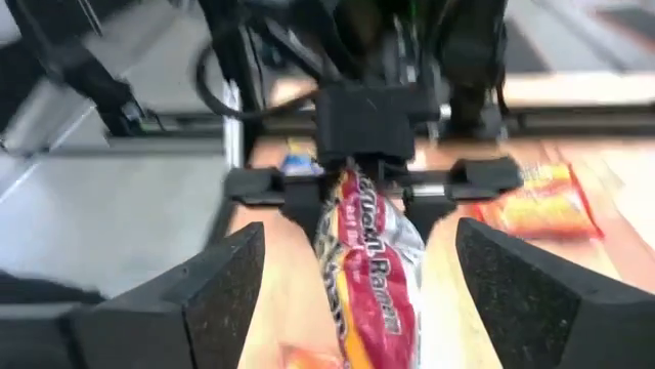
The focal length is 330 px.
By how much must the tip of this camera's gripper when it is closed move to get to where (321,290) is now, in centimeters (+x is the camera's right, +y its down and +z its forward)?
(-1.8, 10.1, 27.1)

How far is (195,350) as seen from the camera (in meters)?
0.064

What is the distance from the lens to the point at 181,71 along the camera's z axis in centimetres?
246.6

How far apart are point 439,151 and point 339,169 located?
38.1cm

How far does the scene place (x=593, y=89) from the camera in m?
0.579

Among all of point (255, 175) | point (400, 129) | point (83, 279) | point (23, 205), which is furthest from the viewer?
point (23, 205)

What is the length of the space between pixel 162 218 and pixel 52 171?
79.2cm

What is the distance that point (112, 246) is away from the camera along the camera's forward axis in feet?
4.503

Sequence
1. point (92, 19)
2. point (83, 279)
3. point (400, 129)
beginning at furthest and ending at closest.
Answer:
point (92, 19), point (83, 279), point (400, 129)

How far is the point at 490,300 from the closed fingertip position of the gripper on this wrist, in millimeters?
41

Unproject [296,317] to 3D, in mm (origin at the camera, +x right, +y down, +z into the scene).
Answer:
(-35, 143, 362)

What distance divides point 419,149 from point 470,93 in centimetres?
11.0

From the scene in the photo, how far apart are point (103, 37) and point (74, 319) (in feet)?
12.499

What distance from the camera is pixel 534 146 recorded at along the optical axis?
0.523m

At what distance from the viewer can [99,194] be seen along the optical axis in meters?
1.589

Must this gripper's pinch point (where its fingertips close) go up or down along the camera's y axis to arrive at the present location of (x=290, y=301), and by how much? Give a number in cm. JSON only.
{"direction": "down", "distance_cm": 11.2}

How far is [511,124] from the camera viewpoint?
536mm

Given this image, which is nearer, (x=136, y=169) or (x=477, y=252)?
(x=477, y=252)

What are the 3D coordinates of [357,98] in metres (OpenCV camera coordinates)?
(0.015, -0.045, 0.175)

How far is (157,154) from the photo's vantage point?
1773 mm

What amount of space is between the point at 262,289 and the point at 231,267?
1.078ft

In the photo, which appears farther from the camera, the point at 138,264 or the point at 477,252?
the point at 138,264

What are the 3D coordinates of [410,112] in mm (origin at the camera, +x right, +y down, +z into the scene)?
(42, -37, 169)

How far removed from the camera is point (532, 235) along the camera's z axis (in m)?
0.405

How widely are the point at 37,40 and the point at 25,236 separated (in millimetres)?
1331

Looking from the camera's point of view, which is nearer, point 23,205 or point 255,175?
point 255,175

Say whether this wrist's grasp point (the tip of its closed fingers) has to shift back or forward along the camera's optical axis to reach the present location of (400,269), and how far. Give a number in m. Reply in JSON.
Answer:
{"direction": "forward", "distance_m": 0.038}
